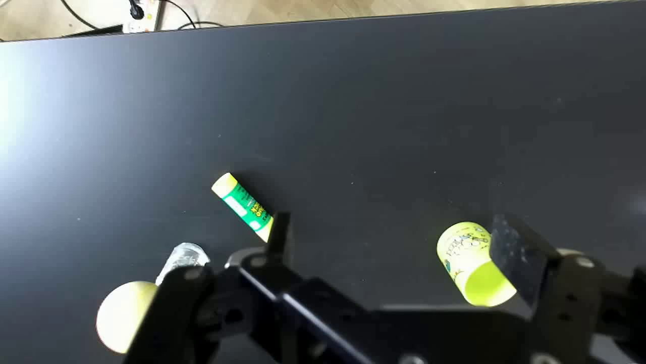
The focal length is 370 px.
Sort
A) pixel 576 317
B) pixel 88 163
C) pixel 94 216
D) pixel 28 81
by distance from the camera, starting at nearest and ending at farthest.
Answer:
pixel 576 317
pixel 28 81
pixel 88 163
pixel 94 216

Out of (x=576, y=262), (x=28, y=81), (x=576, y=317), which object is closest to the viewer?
(x=576, y=317)

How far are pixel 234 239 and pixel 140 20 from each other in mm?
1111

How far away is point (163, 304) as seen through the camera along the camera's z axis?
0.310ft

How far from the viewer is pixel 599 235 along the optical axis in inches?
24.52

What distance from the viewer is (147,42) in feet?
1.391

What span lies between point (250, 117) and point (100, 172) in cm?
20.8

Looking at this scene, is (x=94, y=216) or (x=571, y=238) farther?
(x=571, y=238)

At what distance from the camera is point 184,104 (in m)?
0.456

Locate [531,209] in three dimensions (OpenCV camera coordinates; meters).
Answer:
(0.324, 0.040, 0.584)

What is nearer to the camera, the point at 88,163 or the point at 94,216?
the point at 88,163

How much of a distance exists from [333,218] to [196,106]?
0.243m

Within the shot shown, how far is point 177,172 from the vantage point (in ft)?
1.613

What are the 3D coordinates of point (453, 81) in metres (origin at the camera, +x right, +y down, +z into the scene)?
(0.167, -0.133, 0.482)

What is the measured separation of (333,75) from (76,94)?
1.008 feet

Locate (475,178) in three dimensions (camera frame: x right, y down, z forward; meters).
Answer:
(0.222, -0.008, 0.547)

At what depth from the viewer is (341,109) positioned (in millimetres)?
481

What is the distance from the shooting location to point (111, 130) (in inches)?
18.08

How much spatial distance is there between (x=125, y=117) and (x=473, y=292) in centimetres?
50.7

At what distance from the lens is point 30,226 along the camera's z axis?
0.500 metres

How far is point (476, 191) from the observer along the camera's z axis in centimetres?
55.7

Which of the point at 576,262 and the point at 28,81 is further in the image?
the point at 28,81

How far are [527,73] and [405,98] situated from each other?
0.166 meters
